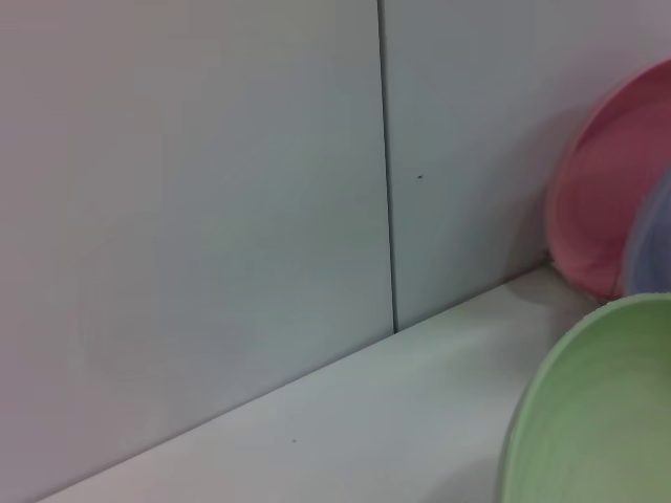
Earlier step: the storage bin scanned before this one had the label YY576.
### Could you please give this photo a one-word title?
Dishes

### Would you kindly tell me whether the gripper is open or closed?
Can't tell; no gripper is visible

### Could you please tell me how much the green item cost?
Can't tell from a photo

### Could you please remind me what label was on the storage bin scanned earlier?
It was YY576

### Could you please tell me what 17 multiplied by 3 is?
It is 51

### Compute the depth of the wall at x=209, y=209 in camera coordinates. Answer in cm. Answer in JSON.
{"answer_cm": 38.9}

